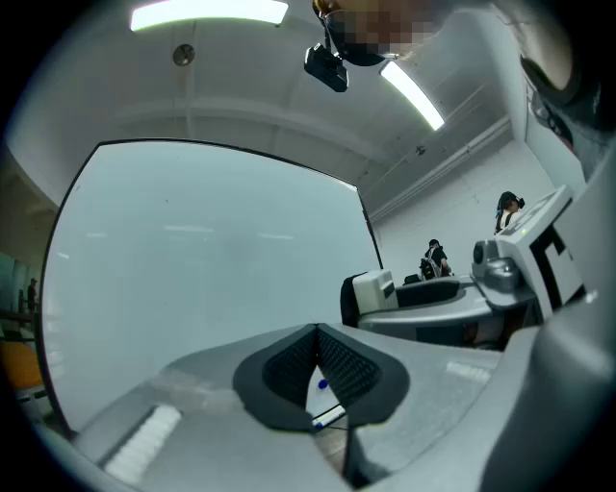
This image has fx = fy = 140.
What's the depth to the surface at <176, 199>? Give it in centimetres. Number only.
35.7
Depth of the surface at <369, 299> from the viewer? Give it in centimetres. Number only.
11.7
Which is more close to camera, the surface at <265, 225> or the surface at <291, 188>?
surface at <265, 225>
So how far away from us is the surface at <242, 214> in this picture? Give it in centimetres. Number only.
45.6
What's the depth of the surface at <259, 310> in this frame? Give it in centimetres. Number only.
38.7
Camera distance of the surface at <241, 170>? Give it in centimetres. Number only.
50.6
Between the surface at <241, 170> and the surface at <369, 299>, how far is it? Give it in centimetres. Number only.
61.5
